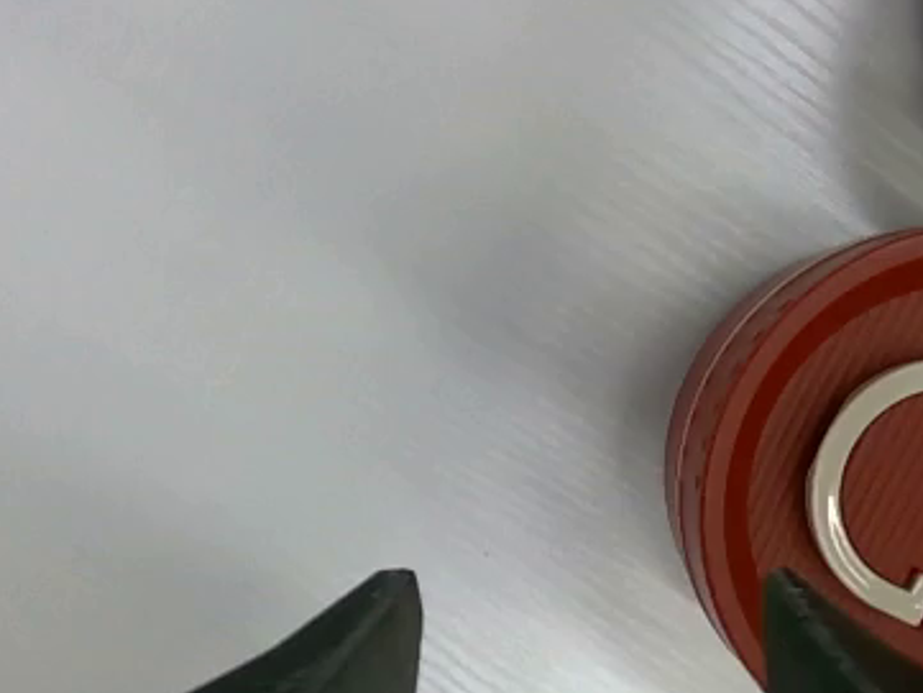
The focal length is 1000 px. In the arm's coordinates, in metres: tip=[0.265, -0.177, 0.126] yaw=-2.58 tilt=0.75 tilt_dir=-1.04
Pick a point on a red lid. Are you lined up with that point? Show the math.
Red lid: pixel (888, 364)
Going straight down, the gripper lands at: (576, 488)
Gap right in the image ≈ 0.063 m
Gap up in the image ≈ 0.033 m
Image right, in the arm's axes = (cos(yaw), sin(yaw)) = (cos(-2.58), sin(-2.58)) = (-0.846, -0.533)
Image up, in the arm's axes = (-sin(yaw), cos(yaw)) = (0.533, -0.846)
Move = gap right · image right + gap up · image up = 0.063 · (-0.846, -0.533) + 0.033 · (0.533, -0.846) = (-0.036, -0.061) m
Goal = tip + move = (0.265, -0.177) + (-0.036, -0.061) = (0.229, -0.238) m
Distance to move = √((-0.036)² + (-0.061)²) = 0.071 m
Lined up (within 0.02 m)? 0.071 ≥ 0.02, so no
